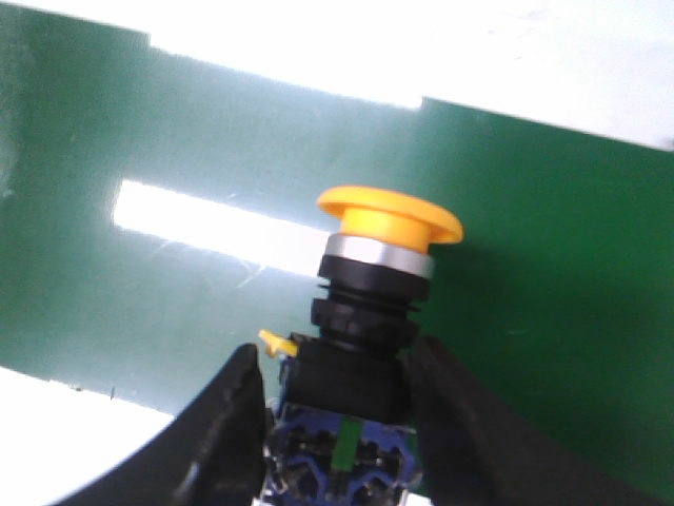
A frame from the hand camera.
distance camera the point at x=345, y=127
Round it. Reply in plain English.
Its depth is about 8 inches.
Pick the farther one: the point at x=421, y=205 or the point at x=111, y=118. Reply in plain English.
The point at x=111, y=118.
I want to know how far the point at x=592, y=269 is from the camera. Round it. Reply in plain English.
It's 8 inches away.
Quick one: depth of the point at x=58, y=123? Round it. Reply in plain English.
Roughly 9 inches.
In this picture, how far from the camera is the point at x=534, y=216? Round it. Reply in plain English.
The point at x=534, y=216 sits about 8 inches away.
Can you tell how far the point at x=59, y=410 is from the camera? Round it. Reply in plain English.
I'd say 8 inches.
